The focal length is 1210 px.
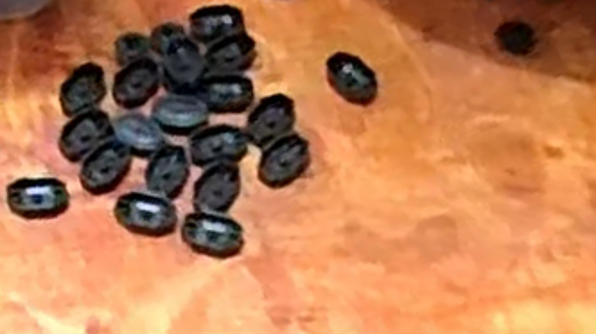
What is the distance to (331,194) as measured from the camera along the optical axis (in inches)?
17.80

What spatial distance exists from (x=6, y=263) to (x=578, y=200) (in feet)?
0.690

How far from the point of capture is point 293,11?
1.623 feet

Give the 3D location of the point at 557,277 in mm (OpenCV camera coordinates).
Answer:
(91, 39, 443)

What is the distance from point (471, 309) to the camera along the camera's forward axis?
437 mm

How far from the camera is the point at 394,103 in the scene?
477mm

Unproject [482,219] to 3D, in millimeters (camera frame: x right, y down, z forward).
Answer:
(67, 20, 457)

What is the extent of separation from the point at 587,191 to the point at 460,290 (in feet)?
0.203

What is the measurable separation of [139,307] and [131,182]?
0.162ft

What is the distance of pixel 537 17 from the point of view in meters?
0.495

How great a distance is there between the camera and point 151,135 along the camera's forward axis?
45.2 centimetres

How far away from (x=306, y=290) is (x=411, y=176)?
2.50 inches

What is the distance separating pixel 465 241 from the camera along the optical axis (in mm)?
453

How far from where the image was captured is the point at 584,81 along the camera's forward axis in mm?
487

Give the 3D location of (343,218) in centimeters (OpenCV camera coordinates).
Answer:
(1.7, 1.9, 45.0)

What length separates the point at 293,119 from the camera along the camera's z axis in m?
0.463

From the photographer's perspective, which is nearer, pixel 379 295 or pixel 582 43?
pixel 379 295

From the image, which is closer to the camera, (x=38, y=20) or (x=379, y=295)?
(x=379, y=295)

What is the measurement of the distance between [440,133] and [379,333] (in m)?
0.086

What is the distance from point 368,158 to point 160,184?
7.9 cm

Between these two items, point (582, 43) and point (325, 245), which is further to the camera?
point (582, 43)
